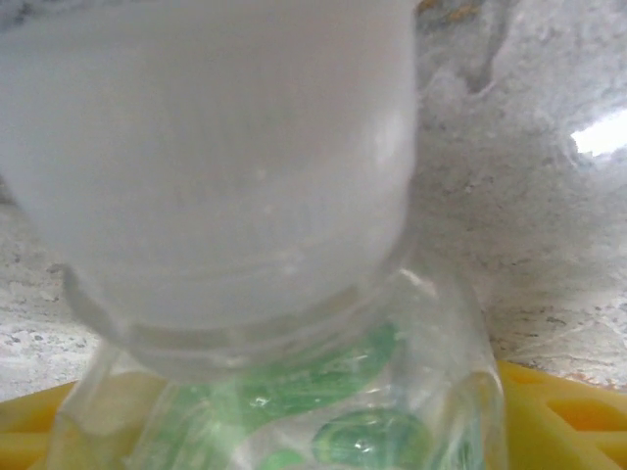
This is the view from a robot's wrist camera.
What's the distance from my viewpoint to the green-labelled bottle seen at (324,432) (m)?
About 0.081 meters.
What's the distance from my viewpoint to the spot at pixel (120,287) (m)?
About 0.085 meters.
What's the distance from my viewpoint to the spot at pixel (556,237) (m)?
About 0.068 meters.
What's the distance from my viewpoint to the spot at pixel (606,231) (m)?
About 0.066 meters.
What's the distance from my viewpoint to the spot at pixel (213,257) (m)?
About 0.075 meters.
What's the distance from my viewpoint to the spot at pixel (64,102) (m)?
About 0.061 meters.
